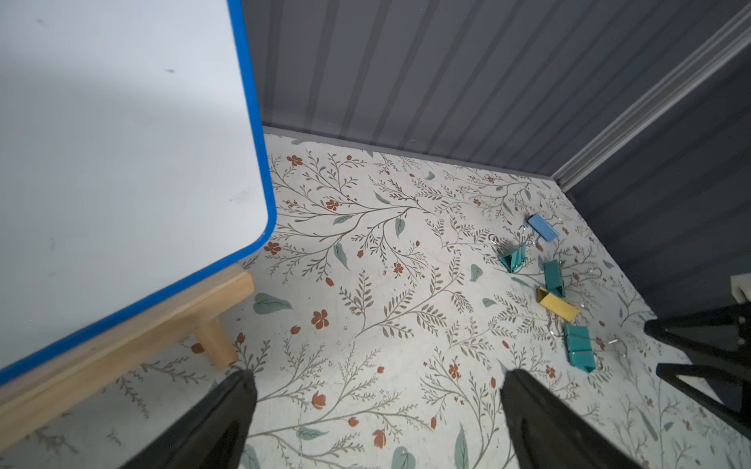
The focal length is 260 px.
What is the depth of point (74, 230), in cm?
9.7
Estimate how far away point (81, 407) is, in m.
0.159
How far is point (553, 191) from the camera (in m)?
0.587
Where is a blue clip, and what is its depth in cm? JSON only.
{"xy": [542, 227], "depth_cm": 45.9}
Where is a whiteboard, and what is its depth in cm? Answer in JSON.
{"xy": [121, 162], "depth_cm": 9.9}
